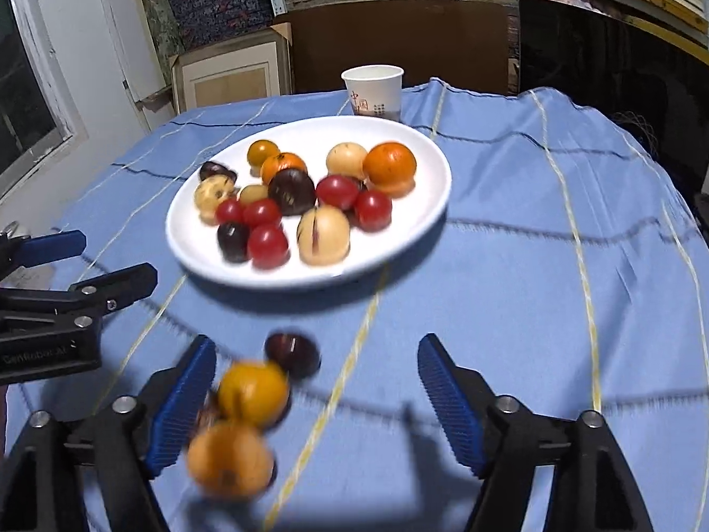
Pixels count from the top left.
### Real size question: the red tomato located at [373, 207] or the paper cup, which is bigger?
the paper cup

### which way does the red tomato located at [373, 207] move in the image to get to the paper cup, up or down?
up

### Seen from the camera, does the white plate located at [311, 137] have to move closer or farther to get over to the red tomato located at [373, 207]?
closer

### Relative to the white plate located at [311, 137], how far left/right, up/down and forward/back is the paper cup located at [373, 87], using the camera's directions? A rough figure will do.
7 cm to the right; 5 cm up; 5 cm back

